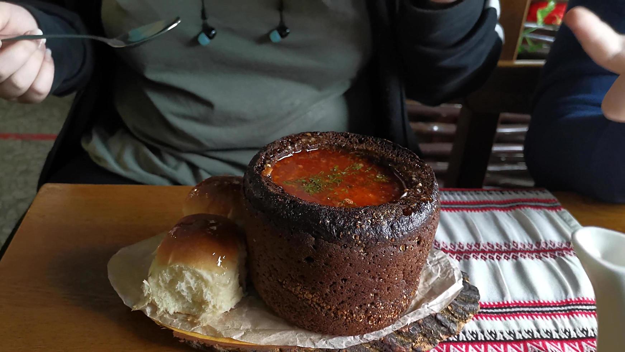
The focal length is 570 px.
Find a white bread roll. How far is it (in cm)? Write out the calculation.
Pixel: (198, 267)
Endpoints: (167, 311), (231, 221)
Span in pixels = √((231 - 167)² + (311 - 221)²) = 110 px
Actual span ≈ 8.2 cm
Distance from the camera = focal length · actual span / span in pixels = 570 · 8.2 / 110 = 42.5 cm
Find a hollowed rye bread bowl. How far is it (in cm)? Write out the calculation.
Pixel: (339, 239)
Endpoints: (249, 262), (438, 218)
Span in pixels = √((438 - 249)² + (262 - 218)²) = 194 px
Actual span ≈ 14.0 cm
Distance from the camera = focal length · actual span / span in pixels = 570 · 14.0 / 194 = 41.1 cm
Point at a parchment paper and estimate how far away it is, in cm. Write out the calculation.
Pixel: (263, 319)
Endpoints: (118, 293), (448, 304)
Span in pixels = √((448 - 118)² + (304 - 293)²) = 330 px
Actual span ≈ 25.6 cm
Distance from the camera = focal length · actual span / span in pixels = 570 · 25.6 / 330 = 44.2 cm
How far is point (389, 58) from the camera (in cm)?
61.7
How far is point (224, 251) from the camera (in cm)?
42.5
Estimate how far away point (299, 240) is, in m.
0.390
